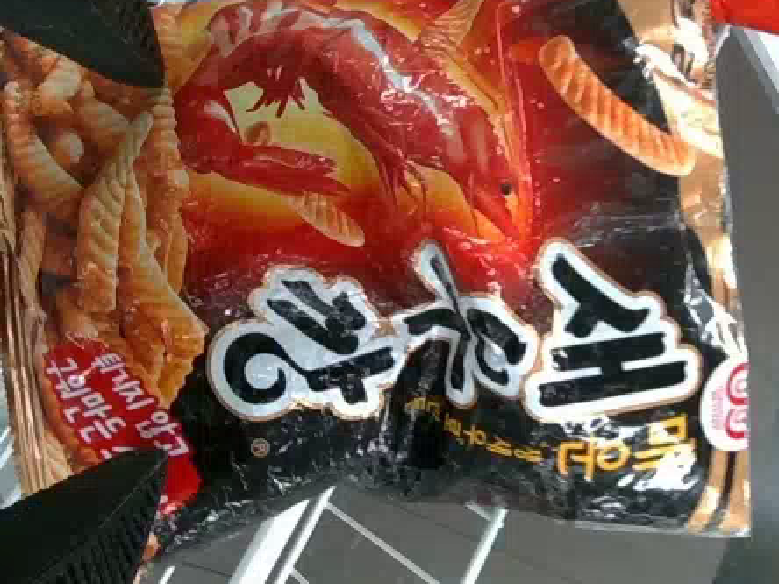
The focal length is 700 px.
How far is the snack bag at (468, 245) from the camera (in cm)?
17.5
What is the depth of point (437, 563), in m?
0.570
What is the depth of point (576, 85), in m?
0.165
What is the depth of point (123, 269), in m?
0.164
